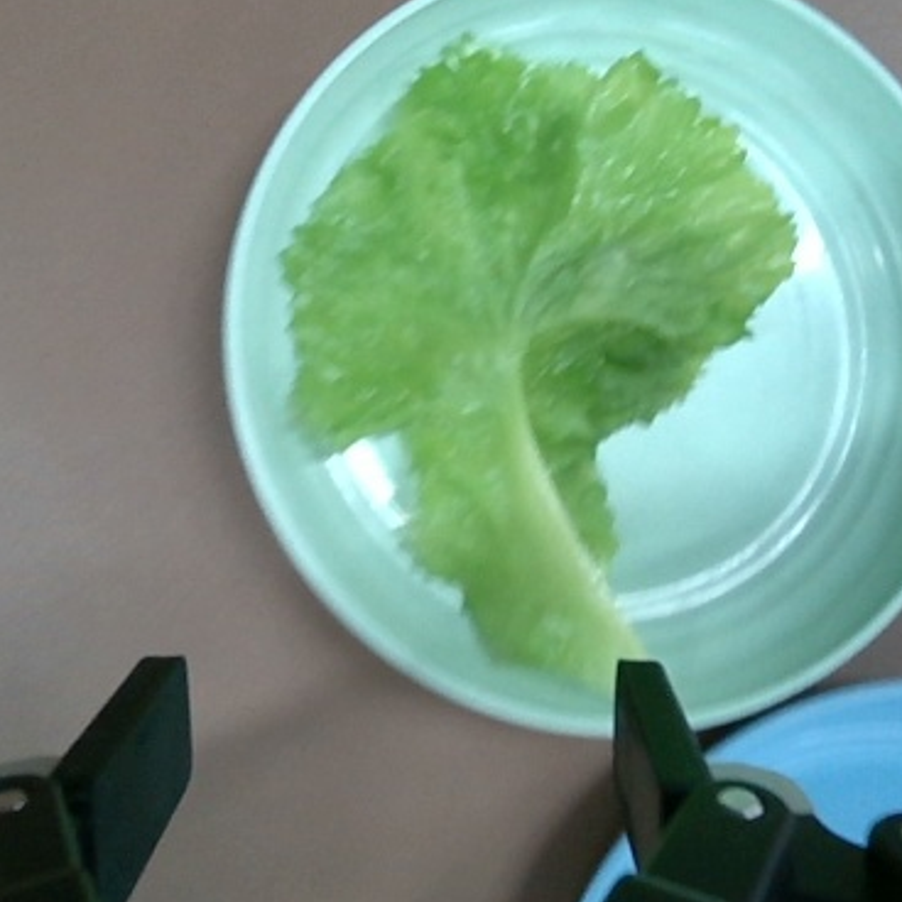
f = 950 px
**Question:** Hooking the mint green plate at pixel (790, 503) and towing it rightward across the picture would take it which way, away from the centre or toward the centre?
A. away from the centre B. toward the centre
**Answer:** A. away from the centre

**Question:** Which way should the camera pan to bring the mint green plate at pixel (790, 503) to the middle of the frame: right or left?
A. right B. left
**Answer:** A. right

